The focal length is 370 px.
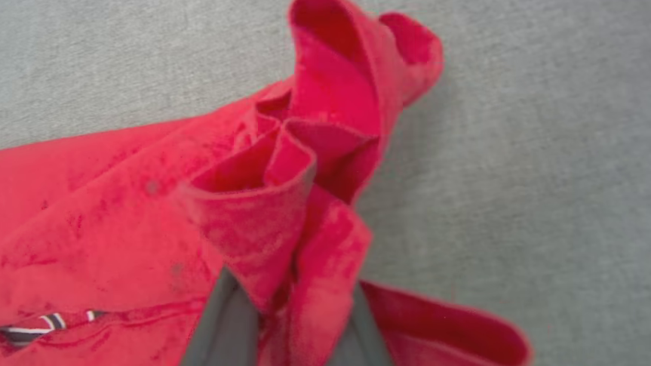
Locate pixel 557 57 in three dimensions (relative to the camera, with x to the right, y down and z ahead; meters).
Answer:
(0.086, -0.047, 0.147)

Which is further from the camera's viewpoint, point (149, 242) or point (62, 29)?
point (62, 29)

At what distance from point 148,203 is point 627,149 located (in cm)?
18.6

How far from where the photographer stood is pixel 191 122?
6.33 inches

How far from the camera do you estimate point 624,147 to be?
138mm

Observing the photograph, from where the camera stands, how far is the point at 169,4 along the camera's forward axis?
190mm

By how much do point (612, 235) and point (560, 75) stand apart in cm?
6.0

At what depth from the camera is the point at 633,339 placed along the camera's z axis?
130 millimetres

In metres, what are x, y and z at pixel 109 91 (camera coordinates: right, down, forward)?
(-0.116, -0.049, 0.185)

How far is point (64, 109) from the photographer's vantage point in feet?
0.624

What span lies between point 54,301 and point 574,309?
21.4cm

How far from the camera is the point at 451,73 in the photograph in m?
0.153

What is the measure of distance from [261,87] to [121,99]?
7.9cm

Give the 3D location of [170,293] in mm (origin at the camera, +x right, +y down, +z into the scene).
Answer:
(-66, 47, 150)

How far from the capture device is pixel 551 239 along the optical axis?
0.138 metres

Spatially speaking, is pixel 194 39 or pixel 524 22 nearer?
pixel 524 22

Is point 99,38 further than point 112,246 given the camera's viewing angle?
Yes

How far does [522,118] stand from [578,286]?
0.202 ft

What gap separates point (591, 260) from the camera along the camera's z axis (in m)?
0.135

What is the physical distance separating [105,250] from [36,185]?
6.2 centimetres

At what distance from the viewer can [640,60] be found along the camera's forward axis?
14.2cm
